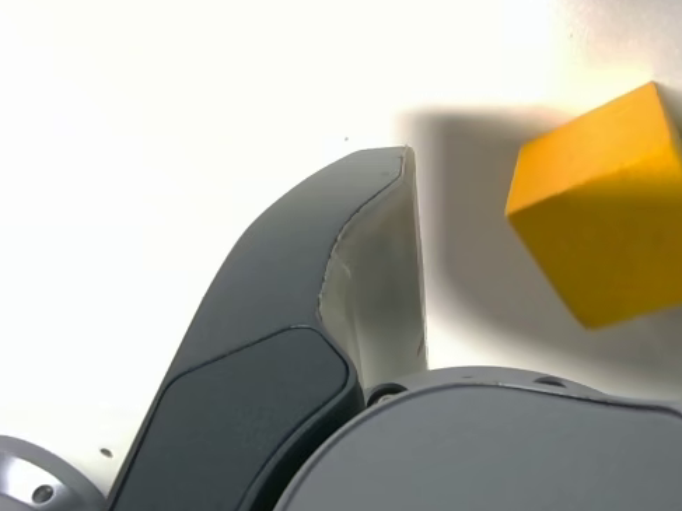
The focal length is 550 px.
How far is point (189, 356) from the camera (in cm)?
7.5
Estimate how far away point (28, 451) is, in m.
0.353
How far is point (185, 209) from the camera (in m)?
0.213
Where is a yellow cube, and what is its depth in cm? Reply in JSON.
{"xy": [609, 209], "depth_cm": 12.7}
